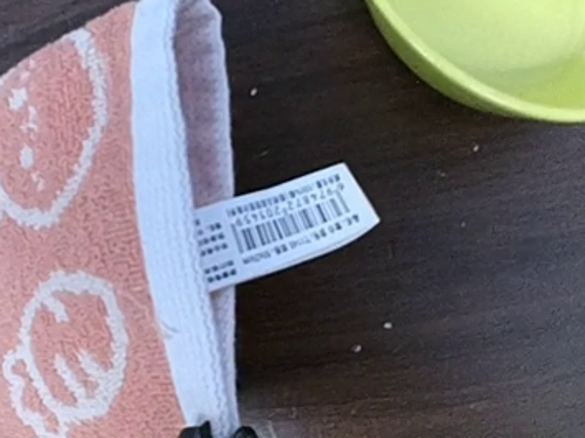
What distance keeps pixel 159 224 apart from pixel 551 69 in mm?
140

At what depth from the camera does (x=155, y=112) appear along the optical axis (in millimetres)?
102

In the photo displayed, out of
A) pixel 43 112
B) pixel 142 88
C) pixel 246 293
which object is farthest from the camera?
pixel 246 293

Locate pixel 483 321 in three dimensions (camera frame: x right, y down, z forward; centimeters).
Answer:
(6.2, 3.4, 17.3)

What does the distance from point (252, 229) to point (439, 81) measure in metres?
0.066

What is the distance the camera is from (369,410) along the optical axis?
0.560ft

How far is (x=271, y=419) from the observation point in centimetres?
17.0

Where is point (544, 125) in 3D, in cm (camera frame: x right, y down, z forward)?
(8.7, -2.9, 17.7)

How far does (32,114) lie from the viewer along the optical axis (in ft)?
0.409

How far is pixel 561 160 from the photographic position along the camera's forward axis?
0.177m

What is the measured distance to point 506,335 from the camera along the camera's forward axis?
6.82 inches

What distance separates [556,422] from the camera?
0.172m

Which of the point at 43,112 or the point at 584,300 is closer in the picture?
the point at 43,112

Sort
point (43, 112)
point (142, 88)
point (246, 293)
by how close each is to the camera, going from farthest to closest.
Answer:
point (246, 293)
point (43, 112)
point (142, 88)

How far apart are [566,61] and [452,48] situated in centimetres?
4.1

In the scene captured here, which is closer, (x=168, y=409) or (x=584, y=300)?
(x=168, y=409)

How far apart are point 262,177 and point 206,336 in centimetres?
8.7

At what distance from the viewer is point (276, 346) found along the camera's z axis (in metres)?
0.171

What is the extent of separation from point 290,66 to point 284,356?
0.092m

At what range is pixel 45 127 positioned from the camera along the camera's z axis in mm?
123

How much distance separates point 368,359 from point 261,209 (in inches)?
3.19

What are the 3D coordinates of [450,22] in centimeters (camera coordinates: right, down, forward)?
(5.3, -6.2, 17.0)

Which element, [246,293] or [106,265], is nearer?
[106,265]
